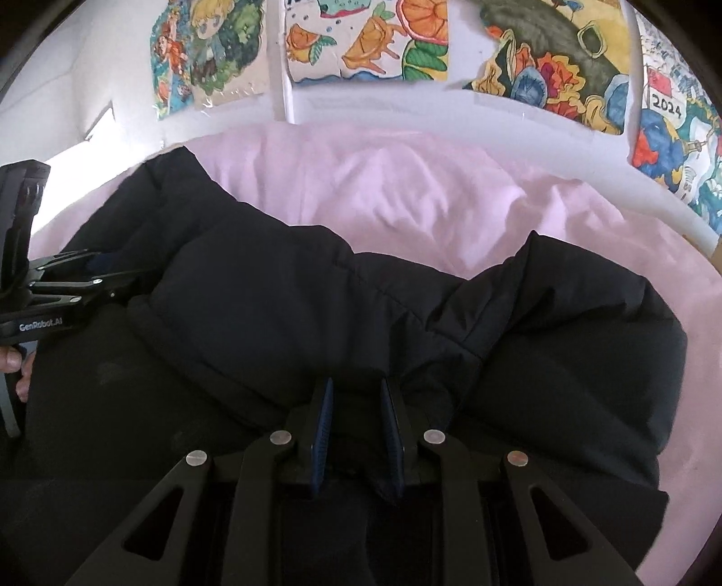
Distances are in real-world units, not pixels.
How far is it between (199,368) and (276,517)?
90 millimetres

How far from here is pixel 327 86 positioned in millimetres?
330

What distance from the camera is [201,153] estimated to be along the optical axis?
0.810 ft

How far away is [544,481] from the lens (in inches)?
1.97

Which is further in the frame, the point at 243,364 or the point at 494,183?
the point at 494,183

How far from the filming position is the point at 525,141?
10.55 inches

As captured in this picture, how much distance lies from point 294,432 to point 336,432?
2.7 centimetres

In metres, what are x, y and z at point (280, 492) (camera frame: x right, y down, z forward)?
(-0.019, 0.045, 0.057)

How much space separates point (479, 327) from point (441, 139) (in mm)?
270

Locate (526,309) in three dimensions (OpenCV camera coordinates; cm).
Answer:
(7.8, -0.2, 11.0)

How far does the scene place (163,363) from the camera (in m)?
0.118

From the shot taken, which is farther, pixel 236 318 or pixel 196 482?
pixel 236 318

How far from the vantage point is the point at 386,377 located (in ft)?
0.361

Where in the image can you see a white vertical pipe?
(284, 74)

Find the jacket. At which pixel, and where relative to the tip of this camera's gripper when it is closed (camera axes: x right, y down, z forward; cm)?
(271, 289), offset (-4.0, -4.8, -0.6)

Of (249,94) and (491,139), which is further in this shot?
(249,94)

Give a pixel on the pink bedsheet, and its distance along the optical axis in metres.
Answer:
(429, 190), 0.211 metres

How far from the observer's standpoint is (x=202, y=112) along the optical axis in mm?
448

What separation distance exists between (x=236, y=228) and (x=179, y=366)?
0.261ft

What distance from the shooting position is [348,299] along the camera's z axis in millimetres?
121
